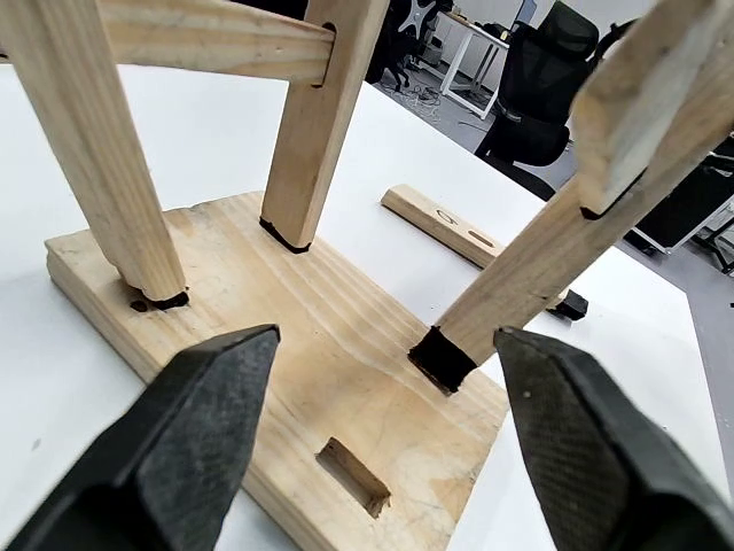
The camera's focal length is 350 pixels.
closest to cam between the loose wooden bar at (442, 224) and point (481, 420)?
point (481, 420)
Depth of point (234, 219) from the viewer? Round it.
24 centimetres
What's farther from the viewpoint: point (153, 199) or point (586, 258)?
point (586, 258)
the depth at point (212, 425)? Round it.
7 centimetres
